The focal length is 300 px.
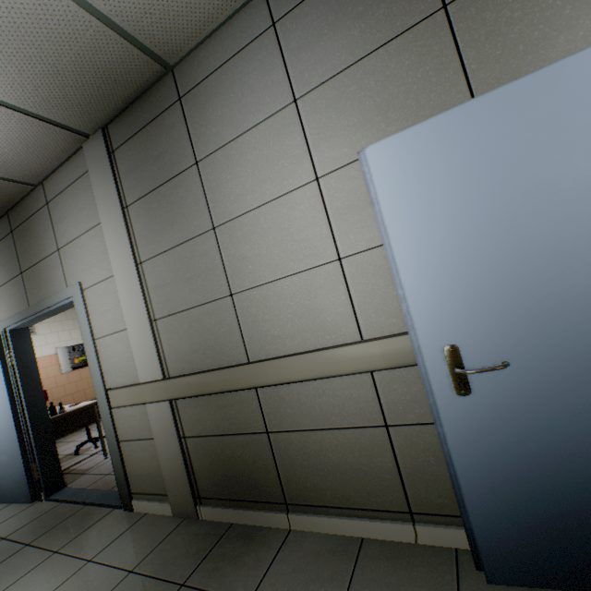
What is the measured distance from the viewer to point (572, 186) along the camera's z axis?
111cm

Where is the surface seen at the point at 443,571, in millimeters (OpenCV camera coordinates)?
(717, 1334, 1430)

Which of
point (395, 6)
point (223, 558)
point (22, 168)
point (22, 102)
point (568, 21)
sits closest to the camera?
point (568, 21)

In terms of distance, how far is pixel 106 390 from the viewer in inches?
106

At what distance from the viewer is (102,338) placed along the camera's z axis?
2754 mm

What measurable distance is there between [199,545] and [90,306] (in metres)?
2.21

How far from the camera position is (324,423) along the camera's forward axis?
5.99ft

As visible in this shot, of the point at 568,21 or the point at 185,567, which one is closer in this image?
the point at 568,21

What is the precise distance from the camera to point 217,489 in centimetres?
227

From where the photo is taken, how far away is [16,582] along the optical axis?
218cm

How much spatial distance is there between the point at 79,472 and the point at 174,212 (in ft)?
13.7

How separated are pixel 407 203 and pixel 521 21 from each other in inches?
35.3

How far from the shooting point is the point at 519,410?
3.99 ft

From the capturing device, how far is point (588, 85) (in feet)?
3.55

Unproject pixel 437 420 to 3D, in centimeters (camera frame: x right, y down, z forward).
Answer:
(67, 59, 139)

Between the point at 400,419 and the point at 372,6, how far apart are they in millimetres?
2178

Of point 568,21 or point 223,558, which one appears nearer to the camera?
point 568,21

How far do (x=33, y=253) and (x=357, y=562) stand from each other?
13.1 feet

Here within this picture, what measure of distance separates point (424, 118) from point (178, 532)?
3183 mm

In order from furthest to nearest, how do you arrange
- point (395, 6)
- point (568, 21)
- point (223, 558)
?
point (223, 558) > point (395, 6) > point (568, 21)

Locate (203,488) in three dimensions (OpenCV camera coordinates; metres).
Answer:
(-0.72, 1.52, 2.33)

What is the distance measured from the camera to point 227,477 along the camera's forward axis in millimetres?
2213

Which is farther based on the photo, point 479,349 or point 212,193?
point 212,193
